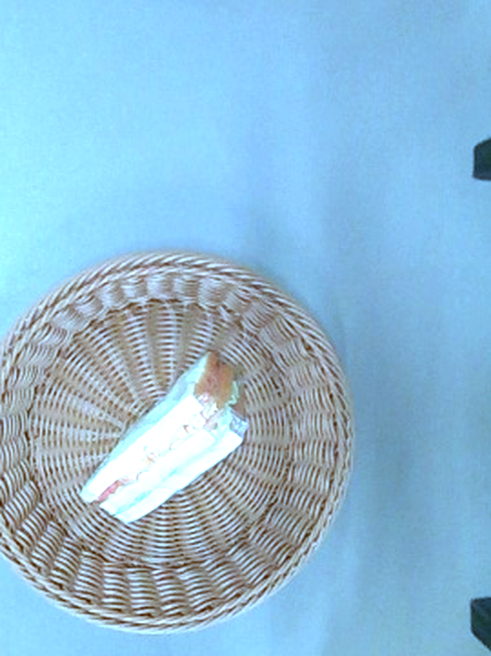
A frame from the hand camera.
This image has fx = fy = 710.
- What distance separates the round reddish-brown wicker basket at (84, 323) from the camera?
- approx. 22.2 inches
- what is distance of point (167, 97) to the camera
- approx. 23.3 inches
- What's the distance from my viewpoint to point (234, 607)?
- approx. 21.8 inches
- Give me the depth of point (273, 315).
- approx. 22.3 inches
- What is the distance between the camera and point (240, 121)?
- approx. 23.9 inches
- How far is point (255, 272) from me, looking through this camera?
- approx. 24.0 inches
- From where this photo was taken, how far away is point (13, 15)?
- approx. 22.3 inches
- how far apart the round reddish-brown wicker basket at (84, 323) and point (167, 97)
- approx. 7.9 inches
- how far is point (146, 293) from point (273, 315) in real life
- approx. 4.1 inches
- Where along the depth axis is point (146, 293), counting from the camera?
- approx. 22.2 inches
